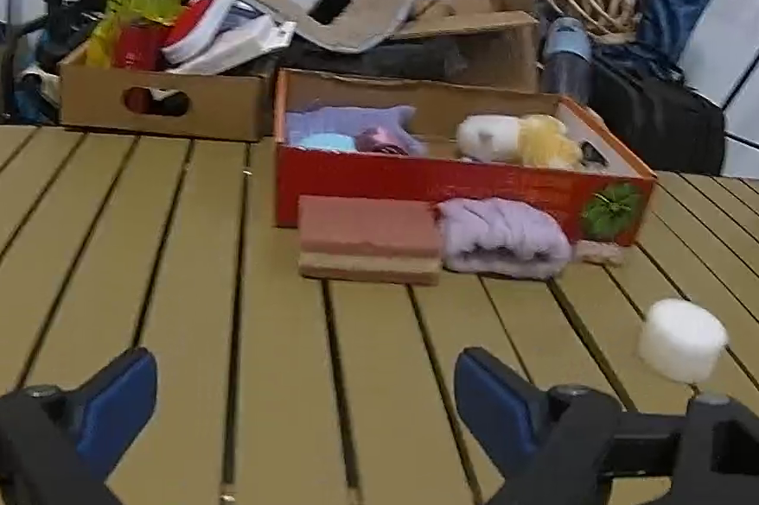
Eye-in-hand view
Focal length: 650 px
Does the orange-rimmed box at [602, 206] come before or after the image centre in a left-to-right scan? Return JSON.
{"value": "after"}

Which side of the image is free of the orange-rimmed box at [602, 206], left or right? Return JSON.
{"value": "left"}

